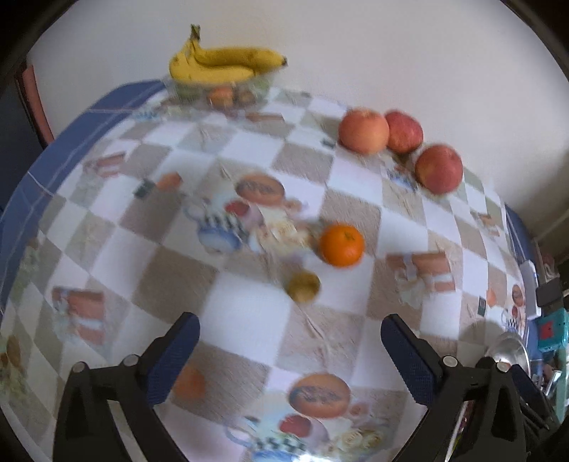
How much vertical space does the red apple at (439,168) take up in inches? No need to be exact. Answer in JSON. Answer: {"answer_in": 2}
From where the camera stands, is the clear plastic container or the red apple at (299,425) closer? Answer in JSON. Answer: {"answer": "red apple"}
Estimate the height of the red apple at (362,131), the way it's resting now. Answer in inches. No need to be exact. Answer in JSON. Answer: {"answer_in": 2}
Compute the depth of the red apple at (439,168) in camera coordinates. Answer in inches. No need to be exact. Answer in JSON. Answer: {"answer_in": 9}
